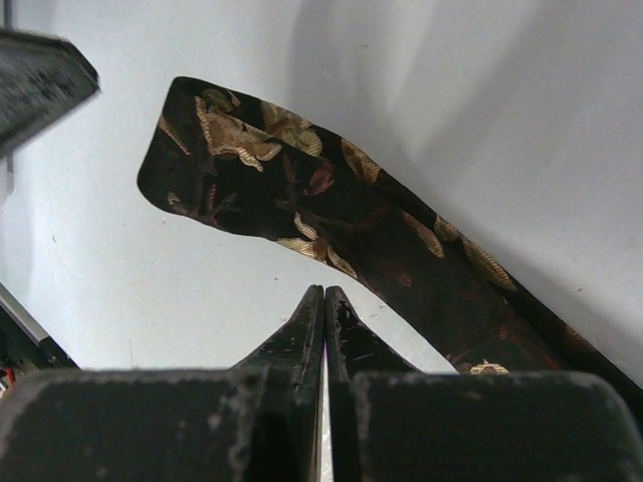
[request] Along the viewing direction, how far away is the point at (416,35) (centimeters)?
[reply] 13.3
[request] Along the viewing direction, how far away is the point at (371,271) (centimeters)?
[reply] 15.0
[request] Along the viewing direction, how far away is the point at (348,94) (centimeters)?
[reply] 15.0
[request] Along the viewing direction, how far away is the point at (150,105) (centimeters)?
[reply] 20.4
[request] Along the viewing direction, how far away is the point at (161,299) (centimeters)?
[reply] 24.3
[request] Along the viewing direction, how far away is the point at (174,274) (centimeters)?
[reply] 23.1
